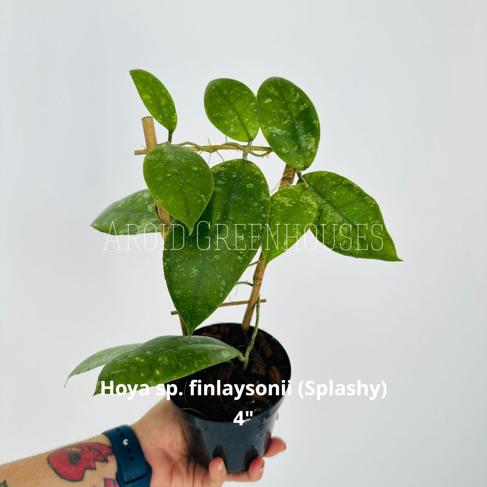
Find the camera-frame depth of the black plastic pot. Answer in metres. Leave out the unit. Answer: 0.644
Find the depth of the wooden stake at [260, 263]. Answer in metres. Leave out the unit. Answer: 0.607
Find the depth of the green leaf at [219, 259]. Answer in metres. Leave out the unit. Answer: 0.486
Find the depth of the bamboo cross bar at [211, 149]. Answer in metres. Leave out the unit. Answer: 0.538
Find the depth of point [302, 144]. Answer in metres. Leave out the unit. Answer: 0.538
